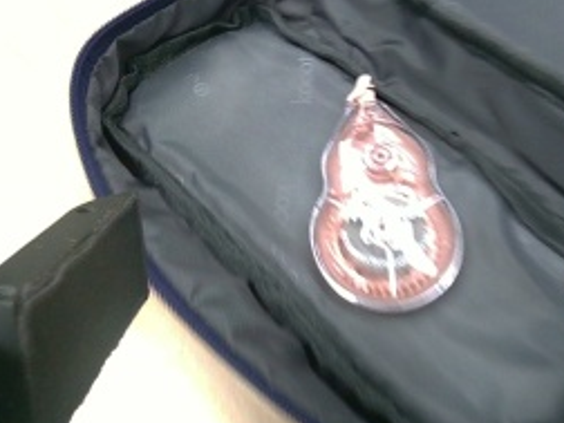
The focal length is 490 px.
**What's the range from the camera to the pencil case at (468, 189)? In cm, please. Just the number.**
19

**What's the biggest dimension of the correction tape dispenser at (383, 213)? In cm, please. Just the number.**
8

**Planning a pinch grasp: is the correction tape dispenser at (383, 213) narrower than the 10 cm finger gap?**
Yes

